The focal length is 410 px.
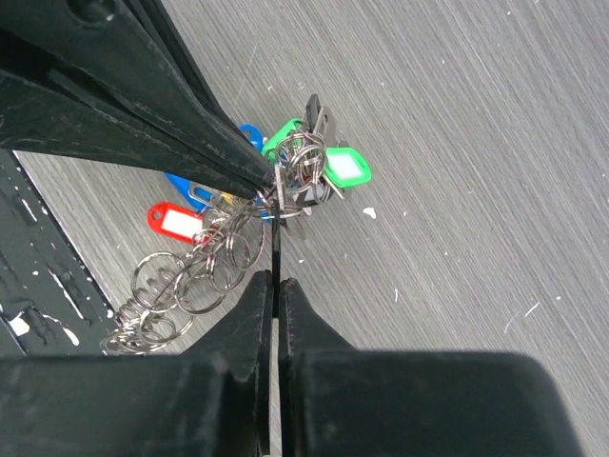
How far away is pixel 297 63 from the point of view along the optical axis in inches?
11.88

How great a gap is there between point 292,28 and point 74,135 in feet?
0.816

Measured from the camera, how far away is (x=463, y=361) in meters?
0.035

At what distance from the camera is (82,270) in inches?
10.65

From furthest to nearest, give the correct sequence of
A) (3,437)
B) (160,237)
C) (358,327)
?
(358,327), (160,237), (3,437)

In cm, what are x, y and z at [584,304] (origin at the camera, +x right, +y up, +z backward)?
(22.7, -6.2, -34.1)

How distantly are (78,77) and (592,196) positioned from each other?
0.384 meters

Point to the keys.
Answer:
(304, 171)

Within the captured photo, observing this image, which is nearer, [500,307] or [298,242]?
[298,242]

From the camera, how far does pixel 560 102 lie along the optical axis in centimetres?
34.2

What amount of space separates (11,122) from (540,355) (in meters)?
0.374

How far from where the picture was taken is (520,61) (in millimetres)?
336

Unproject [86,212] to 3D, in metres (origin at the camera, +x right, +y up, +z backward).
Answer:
(-0.148, 0.011, -0.272)

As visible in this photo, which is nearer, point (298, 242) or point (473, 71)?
point (298, 242)

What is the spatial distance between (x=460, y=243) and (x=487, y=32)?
168 mm

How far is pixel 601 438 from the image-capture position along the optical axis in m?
0.341

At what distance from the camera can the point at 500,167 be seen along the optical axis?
0.330 meters

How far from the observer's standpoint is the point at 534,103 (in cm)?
33.7
